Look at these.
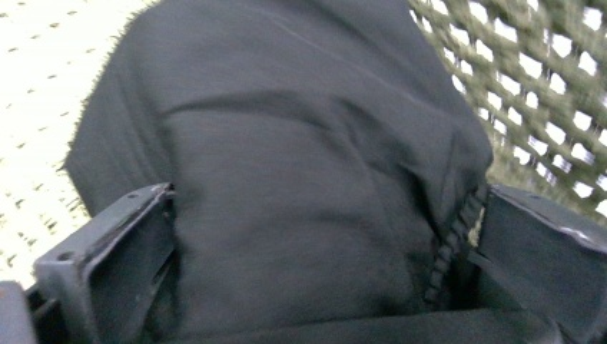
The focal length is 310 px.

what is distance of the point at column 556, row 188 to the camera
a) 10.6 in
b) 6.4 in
b) 6.4 in
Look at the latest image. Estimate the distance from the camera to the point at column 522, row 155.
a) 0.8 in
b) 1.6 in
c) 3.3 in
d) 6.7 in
d) 6.7 in
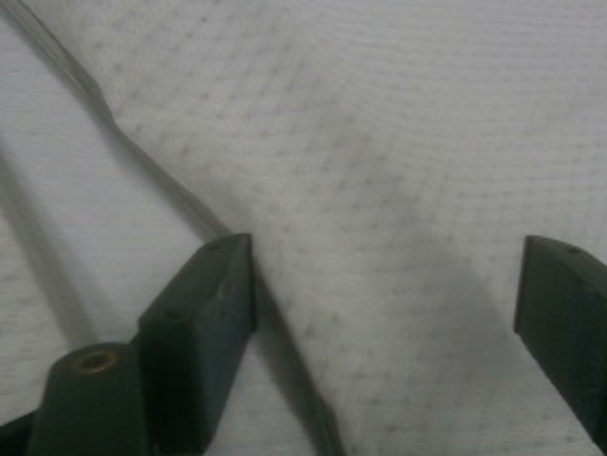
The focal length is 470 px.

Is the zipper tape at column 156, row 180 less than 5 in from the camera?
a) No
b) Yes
b) Yes
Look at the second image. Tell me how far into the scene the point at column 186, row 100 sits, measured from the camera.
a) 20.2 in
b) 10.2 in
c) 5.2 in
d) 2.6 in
c) 5.2 in
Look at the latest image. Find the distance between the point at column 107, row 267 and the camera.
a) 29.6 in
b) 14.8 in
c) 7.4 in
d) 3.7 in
d) 3.7 in
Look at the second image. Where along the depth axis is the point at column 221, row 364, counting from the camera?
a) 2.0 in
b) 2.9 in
b) 2.9 in
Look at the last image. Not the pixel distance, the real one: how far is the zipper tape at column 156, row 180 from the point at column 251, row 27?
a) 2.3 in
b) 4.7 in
a) 2.3 in
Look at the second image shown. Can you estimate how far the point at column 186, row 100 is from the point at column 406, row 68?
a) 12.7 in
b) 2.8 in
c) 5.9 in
b) 2.8 in
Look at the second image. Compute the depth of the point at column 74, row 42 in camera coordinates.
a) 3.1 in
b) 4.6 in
b) 4.6 in
